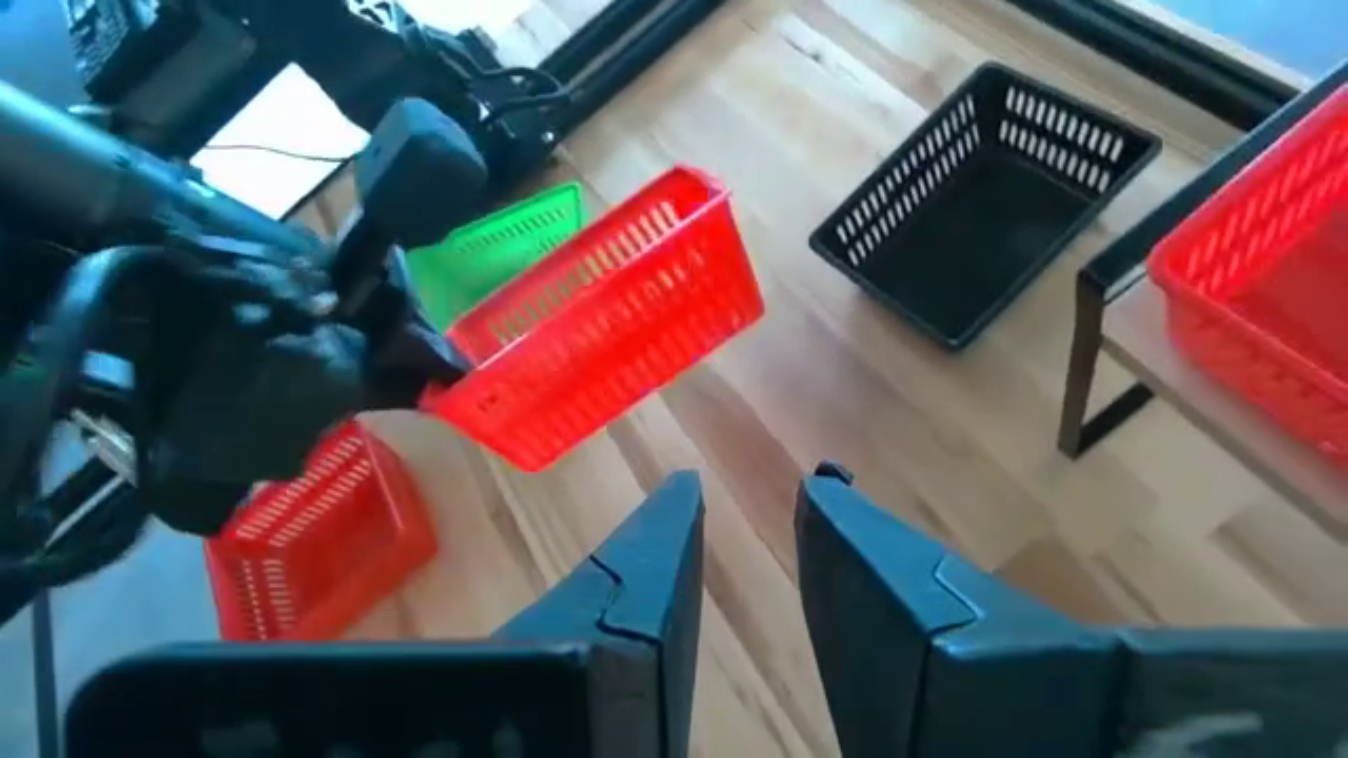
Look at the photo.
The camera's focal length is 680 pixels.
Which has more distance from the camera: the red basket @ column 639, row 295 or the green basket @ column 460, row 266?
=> green basket
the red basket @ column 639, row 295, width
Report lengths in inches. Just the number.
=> 3.1
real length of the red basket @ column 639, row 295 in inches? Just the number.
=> 5.5
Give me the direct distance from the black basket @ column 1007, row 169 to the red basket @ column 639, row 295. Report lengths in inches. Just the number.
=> 11.5
